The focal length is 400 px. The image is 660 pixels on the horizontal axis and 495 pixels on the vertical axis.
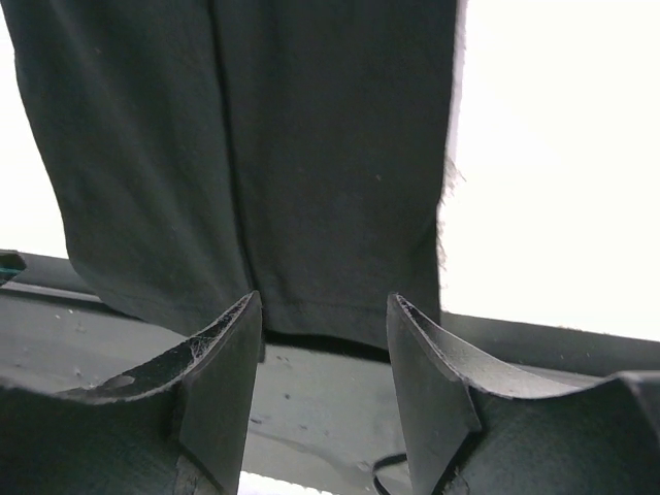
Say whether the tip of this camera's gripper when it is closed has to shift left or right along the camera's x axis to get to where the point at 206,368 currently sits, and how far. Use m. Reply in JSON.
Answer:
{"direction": "left", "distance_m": 0.023}

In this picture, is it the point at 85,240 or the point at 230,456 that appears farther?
the point at 85,240

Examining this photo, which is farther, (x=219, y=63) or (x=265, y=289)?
(x=265, y=289)

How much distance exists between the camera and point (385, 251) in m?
0.21

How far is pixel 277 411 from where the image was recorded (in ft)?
0.87

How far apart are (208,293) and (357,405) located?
0.12 meters

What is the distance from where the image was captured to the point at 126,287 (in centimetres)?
26.2

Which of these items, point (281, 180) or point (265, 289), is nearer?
point (281, 180)

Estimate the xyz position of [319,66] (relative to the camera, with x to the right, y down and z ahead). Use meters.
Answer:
(-0.004, -0.084, 0.185)

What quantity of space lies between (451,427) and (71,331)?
30.6 centimetres

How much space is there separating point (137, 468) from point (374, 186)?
16.2 centimetres

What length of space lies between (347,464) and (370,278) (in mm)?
135

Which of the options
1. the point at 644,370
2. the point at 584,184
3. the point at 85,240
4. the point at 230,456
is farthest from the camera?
the point at 85,240

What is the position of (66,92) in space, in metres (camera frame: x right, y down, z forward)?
(-0.146, -0.087, 0.223)

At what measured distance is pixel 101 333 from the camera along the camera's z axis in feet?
0.94

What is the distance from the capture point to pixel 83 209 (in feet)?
0.82

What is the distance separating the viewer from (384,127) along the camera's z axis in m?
0.19

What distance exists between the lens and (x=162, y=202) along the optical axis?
233mm

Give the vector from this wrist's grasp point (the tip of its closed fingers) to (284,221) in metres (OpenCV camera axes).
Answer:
(-0.022, -0.035, 0.068)

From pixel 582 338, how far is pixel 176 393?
20.7 cm

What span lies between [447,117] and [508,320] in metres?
0.11

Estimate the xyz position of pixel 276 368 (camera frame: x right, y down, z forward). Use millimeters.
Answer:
(-33, 76, 256)

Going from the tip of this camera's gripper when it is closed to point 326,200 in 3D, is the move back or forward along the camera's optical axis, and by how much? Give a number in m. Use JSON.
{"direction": "forward", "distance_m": 0.059}

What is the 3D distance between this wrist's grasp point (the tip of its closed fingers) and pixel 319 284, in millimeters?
77

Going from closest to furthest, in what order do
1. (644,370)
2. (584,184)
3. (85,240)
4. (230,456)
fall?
(230,456) < (584,184) < (644,370) < (85,240)

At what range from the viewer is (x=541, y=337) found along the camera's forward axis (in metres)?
0.21

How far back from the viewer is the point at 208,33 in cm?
19.3
